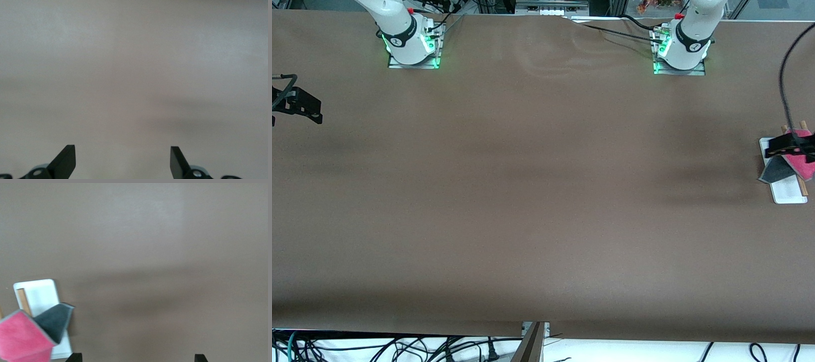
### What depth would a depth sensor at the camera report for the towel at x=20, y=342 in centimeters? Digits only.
40.0

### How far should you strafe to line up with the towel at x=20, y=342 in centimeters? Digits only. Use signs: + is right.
-27.0

